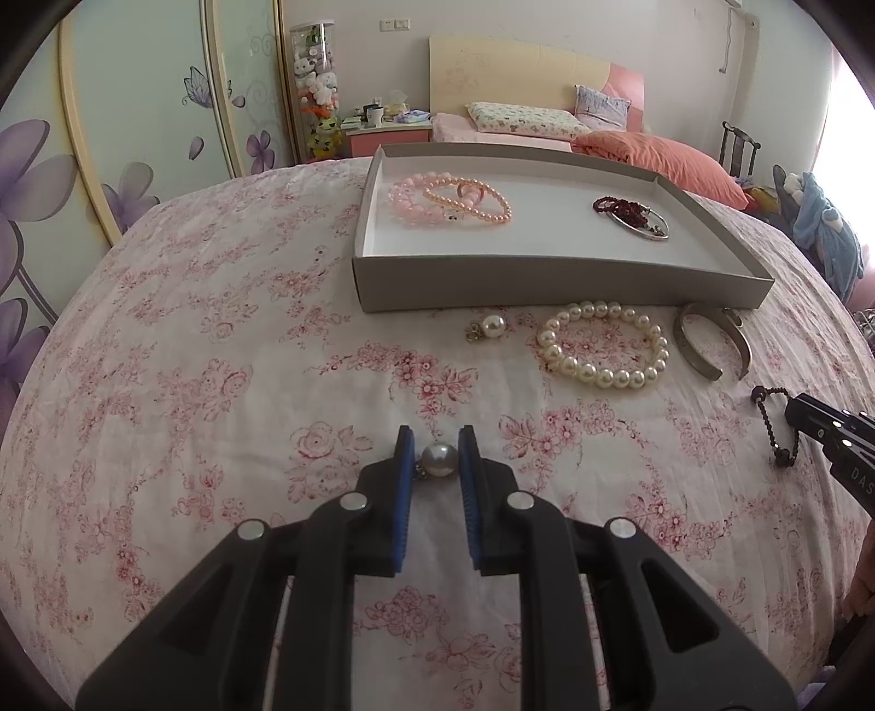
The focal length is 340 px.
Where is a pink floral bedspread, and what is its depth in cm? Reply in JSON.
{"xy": [219, 356], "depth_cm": 15.5}
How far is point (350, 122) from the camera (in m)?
1.514
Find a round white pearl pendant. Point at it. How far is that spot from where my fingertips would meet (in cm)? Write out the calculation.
Where the fingertips would meet: pixel (435, 444), depth ≈ 13.1 cm
Round white pearl pendant: pixel (439, 458), depth ≈ 11.9 cm
Ahead = object depth - fingertip depth = 11.9 - 13.1 = -1.2 cm
Right of the fingertips ≈ 0.1 cm
Down from the fingertips ≈ 0.2 cm
Total distance = sqrt(ahead^2 + right^2 + down^2) = sqrt((-1.2)^2 + 0.1^2 + 0.2^2) = 1.2 cm
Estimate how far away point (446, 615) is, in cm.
8.8
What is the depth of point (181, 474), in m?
0.112
